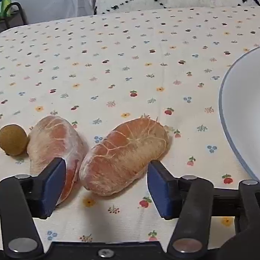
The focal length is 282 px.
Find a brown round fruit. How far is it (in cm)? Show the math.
Position in the image: (12, 140)
Edges: (2, 127), (25, 153)
Size in the image = √((25 - 2)² + (153 - 127)²) = 35 px
Physical size ≈ 2.9 cm
Distance = focal length · physical size / size in the image = 282 · 2.9 / 35 = 23.4 cm
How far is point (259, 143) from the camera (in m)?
0.173
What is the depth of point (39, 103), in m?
0.283
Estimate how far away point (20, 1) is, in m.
1.792
